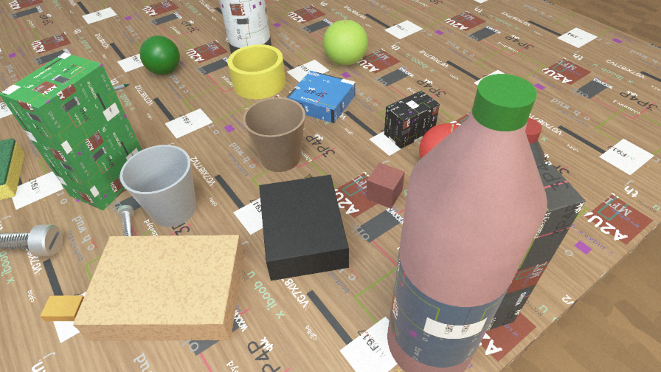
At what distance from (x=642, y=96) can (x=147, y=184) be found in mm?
767

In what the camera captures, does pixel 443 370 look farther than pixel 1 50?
No

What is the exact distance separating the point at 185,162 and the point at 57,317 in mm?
219

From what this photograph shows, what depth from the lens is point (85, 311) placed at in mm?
458

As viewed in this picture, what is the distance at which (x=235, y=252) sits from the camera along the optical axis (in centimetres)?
50.2

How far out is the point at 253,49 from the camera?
77.9 centimetres

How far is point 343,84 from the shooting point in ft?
2.388

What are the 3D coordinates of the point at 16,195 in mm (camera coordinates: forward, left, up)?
(623, 434, -14)

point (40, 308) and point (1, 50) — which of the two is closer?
point (40, 308)

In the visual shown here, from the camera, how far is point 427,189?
0.280 meters

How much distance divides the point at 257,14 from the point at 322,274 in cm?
46.9

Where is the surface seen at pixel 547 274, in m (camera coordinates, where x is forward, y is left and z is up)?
(0.514, -0.248, -0.101)

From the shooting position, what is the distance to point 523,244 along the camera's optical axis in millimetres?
278

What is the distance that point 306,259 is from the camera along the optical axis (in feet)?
1.641

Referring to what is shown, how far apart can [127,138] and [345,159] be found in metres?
0.297

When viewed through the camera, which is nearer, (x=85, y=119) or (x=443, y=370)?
(x=443, y=370)

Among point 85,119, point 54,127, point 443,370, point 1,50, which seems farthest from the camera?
point 1,50

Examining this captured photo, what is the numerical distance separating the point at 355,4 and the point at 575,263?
699 mm

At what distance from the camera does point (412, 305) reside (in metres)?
0.356

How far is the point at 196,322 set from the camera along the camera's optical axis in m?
0.446

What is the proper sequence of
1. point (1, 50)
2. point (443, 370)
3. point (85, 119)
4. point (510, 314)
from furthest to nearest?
point (1, 50) > point (85, 119) > point (510, 314) > point (443, 370)

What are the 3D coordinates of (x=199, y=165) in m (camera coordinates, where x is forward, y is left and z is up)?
(0.652, 0.189, 0.029)

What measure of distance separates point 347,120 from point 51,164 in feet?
1.351
